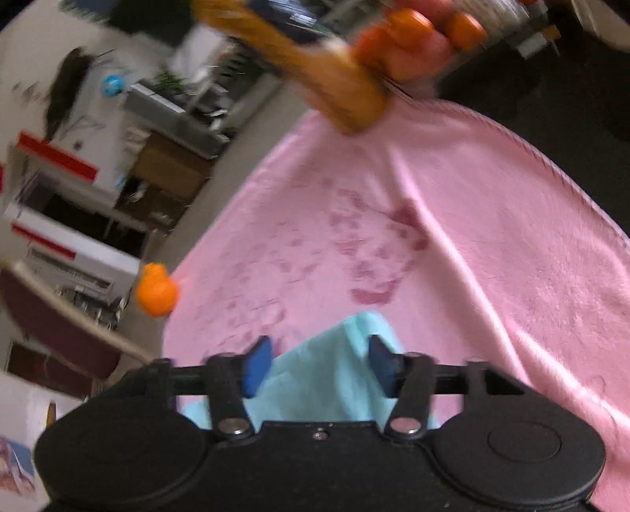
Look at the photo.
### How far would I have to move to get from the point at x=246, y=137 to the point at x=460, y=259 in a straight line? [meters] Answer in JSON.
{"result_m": 2.00}

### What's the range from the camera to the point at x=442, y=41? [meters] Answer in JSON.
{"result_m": 0.20}

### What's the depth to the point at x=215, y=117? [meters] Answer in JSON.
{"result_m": 1.88}

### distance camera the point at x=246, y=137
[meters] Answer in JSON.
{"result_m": 1.85}

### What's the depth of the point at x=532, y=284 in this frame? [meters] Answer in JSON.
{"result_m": 0.15}

